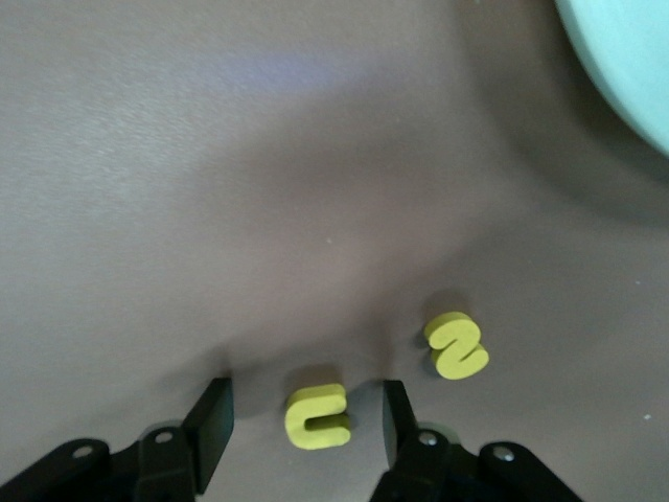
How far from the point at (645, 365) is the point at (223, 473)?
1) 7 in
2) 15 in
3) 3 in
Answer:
1
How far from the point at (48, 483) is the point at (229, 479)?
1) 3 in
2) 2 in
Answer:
1
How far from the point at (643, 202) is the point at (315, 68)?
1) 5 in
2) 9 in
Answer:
1
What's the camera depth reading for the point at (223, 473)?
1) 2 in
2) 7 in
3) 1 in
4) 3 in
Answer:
2
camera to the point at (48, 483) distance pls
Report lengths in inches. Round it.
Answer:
4 in
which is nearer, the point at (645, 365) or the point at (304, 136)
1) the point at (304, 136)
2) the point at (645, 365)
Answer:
1
